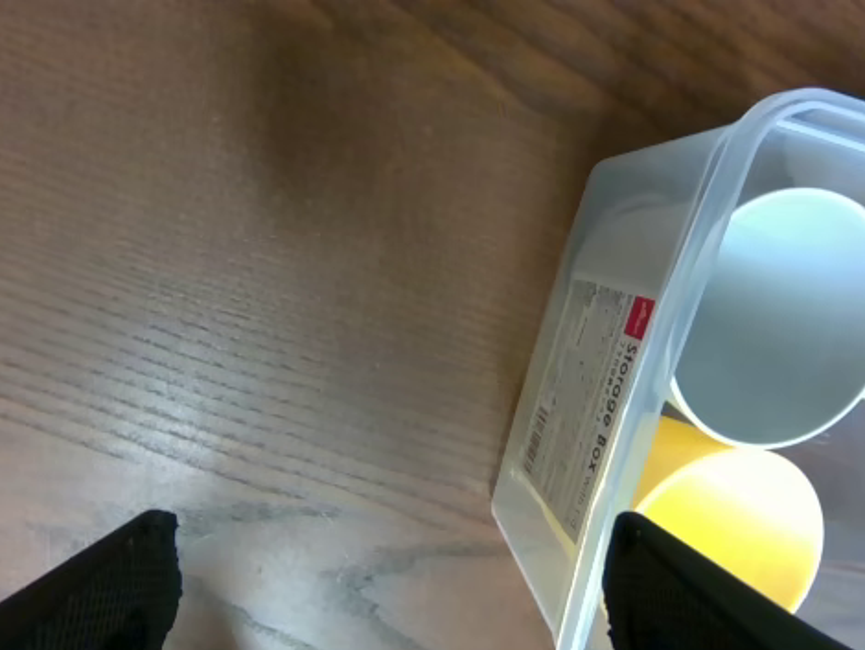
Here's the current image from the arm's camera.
- What planar move lines the claw up with the container near 818,139, no forward motion? Tell me briefly.
- 11.7 cm right and 4.9 cm up, then it's aligned.
- From the tips of the fingers, how far forward along the approach axis is the round white plastic cup near 794,319? Tell me briefly.
- Around 11.6 cm to go.
- What's the approach distance from the fingertips to the container near 818,139? Tell me briefly.
- 9.6 cm or so.
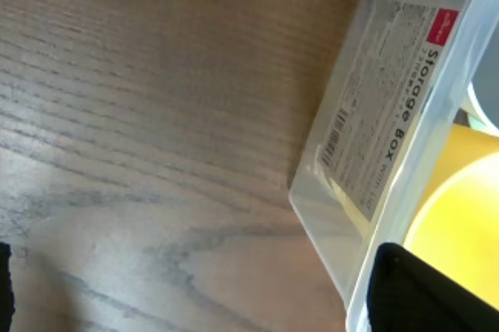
- What planar move lines the claw up with the container near 427,14, no forward motion? Tell me briefly.
- 8.7 cm right and 1.9 cm up, then it's aligned.
- From the tips of the fingers, how far forward along the approach axis is the container near 427,14? Tell me briefly.
- Around 10.0 cm to go.
- What's the approach distance from the fingertips to the yellow cup? Tell me briefly.
- 8.8 cm or so.
